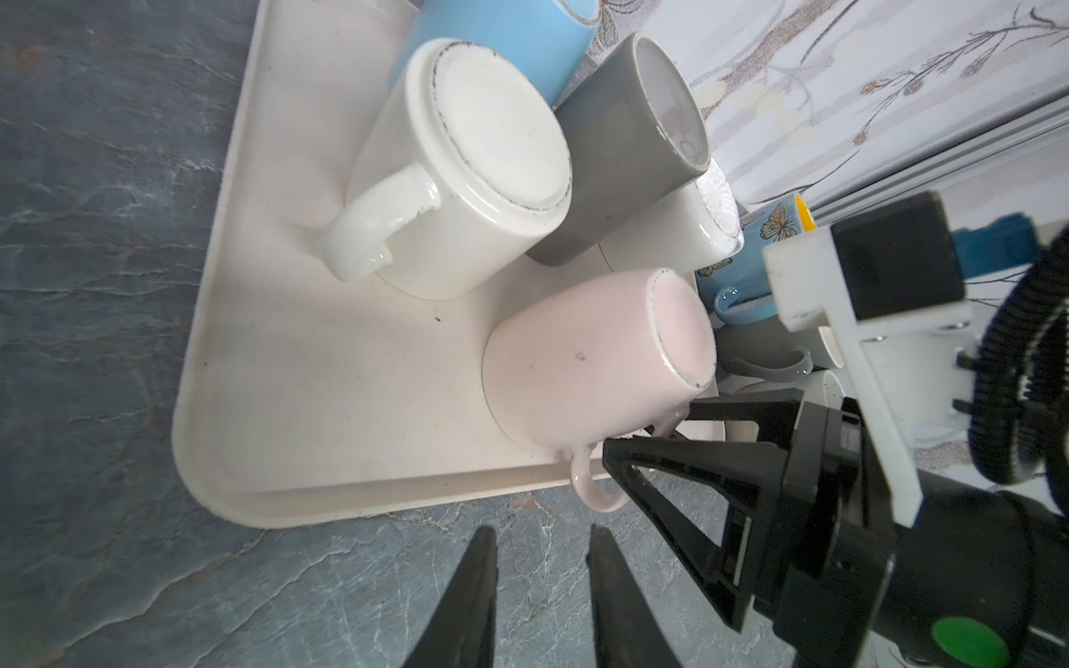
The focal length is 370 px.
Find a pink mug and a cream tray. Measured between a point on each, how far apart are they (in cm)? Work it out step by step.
Pink mug: at (578, 370), depth ≈ 16.9 cm
Cream tray: at (324, 376), depth ≈ 15.8 cm
Gap in the image plane ≈ 10.8 cm
Depth gap = 16.9 - 15.8 = 1.1 cm
Distance = √(gap in the image plane² + depth gap²) = √(10.8² + 1.1²) = 10.9 cm
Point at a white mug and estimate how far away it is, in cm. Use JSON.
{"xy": [462, 174], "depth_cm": 13.3}
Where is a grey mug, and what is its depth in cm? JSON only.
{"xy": [613, 161], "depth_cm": 19.1}
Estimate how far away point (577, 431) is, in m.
0.186
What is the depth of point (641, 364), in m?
0.154
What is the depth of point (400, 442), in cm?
17.2
